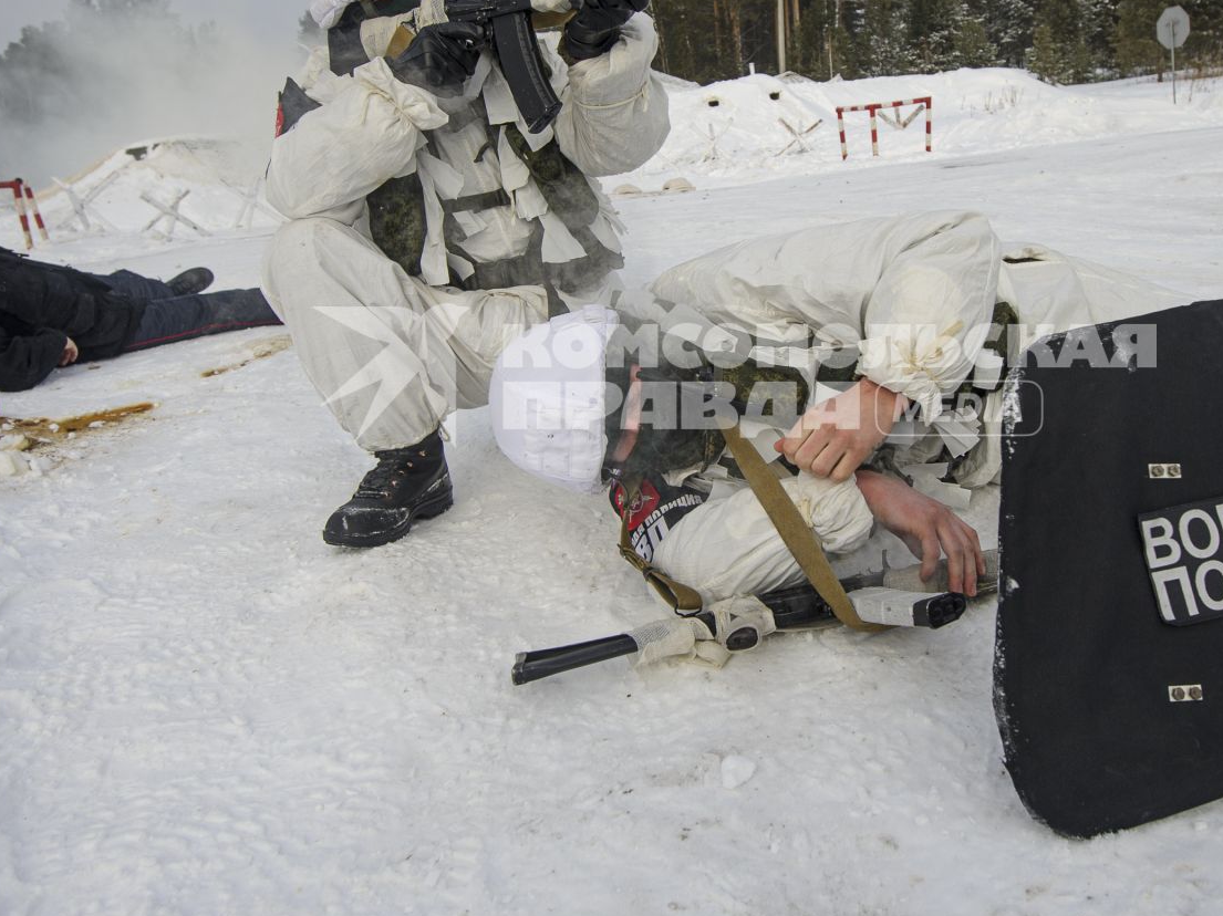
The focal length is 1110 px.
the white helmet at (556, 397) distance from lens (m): 1.68
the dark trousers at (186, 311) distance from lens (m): 3.75
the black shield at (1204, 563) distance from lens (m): 1.18
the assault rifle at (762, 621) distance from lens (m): 1.53
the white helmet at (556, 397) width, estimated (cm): 26
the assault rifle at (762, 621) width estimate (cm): 6
